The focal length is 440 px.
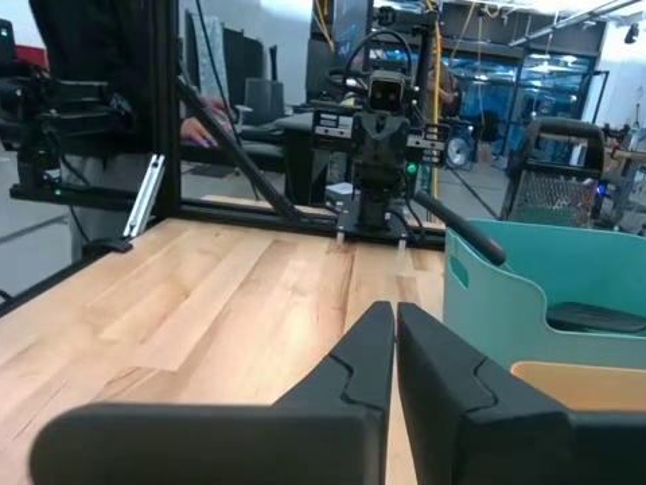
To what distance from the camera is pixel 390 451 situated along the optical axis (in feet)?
1.034

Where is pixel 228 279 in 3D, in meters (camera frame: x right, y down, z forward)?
(-0.122, 0.048, 0.577)

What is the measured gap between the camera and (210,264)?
0.616 metres

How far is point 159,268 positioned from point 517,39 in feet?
19.863

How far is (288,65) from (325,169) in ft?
15.505

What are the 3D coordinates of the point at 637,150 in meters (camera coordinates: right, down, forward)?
(3.567, -1.050, 4.645)

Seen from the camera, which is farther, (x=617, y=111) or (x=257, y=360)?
(x=617, y=111)

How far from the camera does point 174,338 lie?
43.8cm

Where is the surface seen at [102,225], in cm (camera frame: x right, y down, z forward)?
(-42.0, -3.2, 86.9)

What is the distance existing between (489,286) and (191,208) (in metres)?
0.598

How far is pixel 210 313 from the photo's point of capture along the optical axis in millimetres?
491

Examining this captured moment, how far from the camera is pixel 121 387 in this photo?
1.206 ft

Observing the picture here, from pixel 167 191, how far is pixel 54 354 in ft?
1.397

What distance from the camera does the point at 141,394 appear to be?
1.182 ft

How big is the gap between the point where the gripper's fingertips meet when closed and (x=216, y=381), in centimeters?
31.2

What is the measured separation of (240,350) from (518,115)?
5952 millimetres

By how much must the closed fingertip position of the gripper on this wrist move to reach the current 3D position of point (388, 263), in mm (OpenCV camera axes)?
(83, 13, 569)

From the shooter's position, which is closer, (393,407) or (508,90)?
(393,407)

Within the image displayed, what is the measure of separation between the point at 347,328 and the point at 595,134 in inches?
17.08

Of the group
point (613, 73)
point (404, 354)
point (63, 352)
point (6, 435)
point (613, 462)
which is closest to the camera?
point (613, 462)

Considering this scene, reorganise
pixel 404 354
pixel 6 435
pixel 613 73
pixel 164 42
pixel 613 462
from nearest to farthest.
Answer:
pixel 613 462
pixel 404 354
pixel 6 435
pixel 164 42
pixel 613 73

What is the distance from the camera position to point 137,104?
2.634 feet

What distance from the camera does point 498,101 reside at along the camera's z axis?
5.513 m

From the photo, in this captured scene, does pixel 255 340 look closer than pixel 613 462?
No

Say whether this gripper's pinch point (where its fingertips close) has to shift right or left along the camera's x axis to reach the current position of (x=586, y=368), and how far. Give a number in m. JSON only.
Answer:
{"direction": "right", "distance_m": 0.181}

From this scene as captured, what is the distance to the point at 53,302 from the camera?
489mm

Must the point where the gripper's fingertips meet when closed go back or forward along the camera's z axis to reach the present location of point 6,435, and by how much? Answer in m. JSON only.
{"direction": "forward", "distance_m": 0.206}
